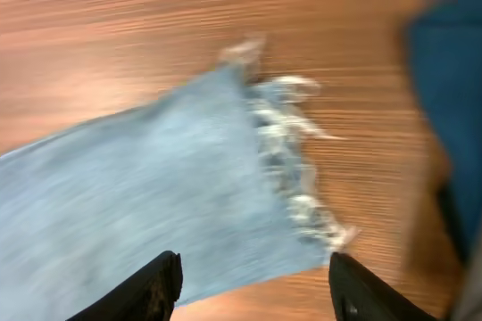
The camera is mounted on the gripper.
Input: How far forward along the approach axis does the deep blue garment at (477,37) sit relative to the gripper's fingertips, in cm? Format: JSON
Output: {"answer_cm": 9}
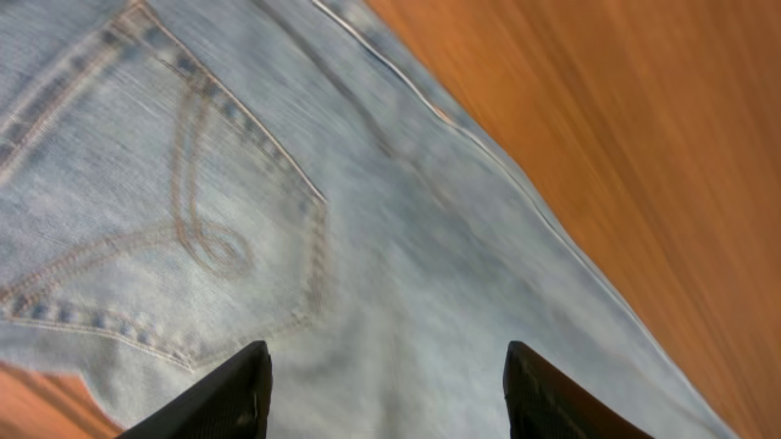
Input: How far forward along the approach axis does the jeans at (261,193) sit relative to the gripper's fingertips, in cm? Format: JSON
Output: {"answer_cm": 12}
